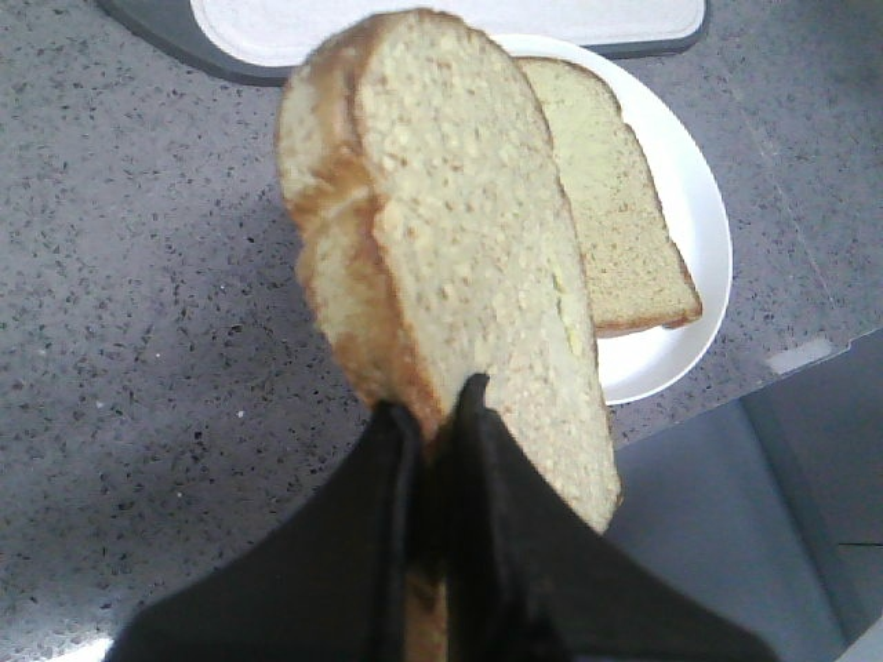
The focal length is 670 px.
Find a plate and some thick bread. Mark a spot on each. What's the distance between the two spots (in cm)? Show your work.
Plate: at (639, 364), depth ≈ 31.3 cm
Thick bread: at (642, 288), depth ≈ 29.9 cm
Difference across the image ≈ 3.5 cm
Depth difference = 31.3 - 29.9 = 1.4 cm
Total distance = √(difference across the image² + depth difference²) = √(3.5² + 1.4²) = 3.8 cm
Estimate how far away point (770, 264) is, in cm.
37.7
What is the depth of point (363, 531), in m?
0.077
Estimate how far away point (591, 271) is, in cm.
28.6
